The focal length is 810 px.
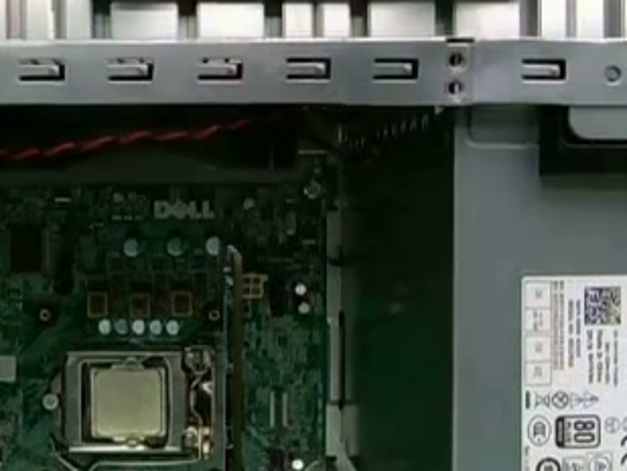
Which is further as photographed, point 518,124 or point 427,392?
point 427,392

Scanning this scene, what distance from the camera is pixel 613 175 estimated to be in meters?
0.229

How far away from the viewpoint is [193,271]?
0.352 m

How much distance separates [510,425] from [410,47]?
0.105 m

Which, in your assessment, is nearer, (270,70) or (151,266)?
(270,70)

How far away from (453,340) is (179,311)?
0.501 feet

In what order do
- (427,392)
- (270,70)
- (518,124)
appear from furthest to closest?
(427,392) > (518,124) > (270,70)

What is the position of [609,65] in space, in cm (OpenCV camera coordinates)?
(7.4, -4.3, 21.5)

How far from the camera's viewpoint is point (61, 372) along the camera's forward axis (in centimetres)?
34.3

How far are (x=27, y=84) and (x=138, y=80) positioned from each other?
28 millimetres

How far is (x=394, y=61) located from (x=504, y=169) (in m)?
0.045

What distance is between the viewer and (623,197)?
0.231 metres

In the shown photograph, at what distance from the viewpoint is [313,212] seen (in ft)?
1.186

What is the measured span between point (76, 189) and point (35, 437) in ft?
0.365

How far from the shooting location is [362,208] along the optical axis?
33.7 cm

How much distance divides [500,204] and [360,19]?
0.179 meters

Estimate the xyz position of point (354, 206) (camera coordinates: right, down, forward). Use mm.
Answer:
(17, -13, 356)

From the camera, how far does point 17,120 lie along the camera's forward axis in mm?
202

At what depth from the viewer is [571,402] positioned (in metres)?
0.231

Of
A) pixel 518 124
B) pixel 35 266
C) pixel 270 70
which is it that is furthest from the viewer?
pixel 35 266

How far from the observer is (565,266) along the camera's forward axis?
229mm

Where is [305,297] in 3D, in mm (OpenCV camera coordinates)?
(-4, 27, 362)
